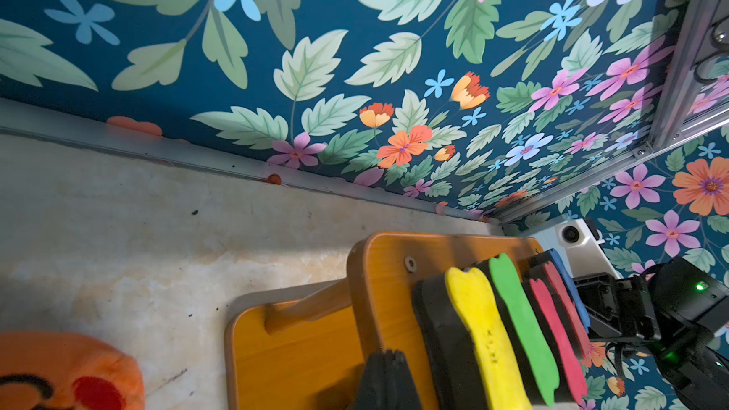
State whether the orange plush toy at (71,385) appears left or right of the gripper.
left

